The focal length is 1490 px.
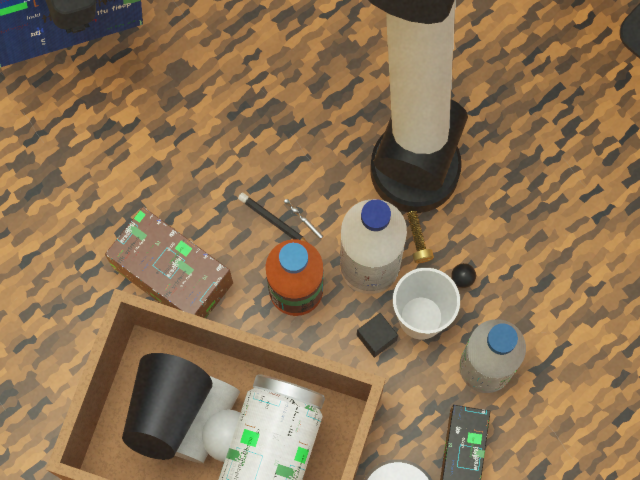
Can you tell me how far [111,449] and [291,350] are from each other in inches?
9.77

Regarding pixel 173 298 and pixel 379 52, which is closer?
pixel 173 298

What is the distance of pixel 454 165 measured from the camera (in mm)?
1689

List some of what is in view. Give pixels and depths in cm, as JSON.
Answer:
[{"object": "bottle", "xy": [492, 355], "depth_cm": 152.6}, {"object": "jar", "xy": [274, 432], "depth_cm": 147.9}]

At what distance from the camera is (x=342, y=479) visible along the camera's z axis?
151.3 centimetres

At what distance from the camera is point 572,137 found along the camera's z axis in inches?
68.30

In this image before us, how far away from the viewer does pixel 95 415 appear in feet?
5.32

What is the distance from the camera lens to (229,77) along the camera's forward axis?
1.75m

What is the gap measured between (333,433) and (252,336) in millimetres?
168

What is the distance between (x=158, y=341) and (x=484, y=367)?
1.229ft

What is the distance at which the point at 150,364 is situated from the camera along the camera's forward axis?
1.52 metres

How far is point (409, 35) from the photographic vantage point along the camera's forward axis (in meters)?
1.29

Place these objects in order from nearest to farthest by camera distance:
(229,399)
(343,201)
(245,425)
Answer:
(245,425)
(229,399)
(343,201)

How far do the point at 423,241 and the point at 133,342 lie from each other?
34.6 centimetres

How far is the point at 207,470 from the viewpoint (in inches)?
64.26

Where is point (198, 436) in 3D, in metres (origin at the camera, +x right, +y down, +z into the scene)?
(-0.129, 0.208, 1.576)

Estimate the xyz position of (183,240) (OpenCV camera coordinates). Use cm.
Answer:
(-15.0, 0.1, 163.6)

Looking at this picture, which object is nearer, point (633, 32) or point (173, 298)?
point (173, 298)
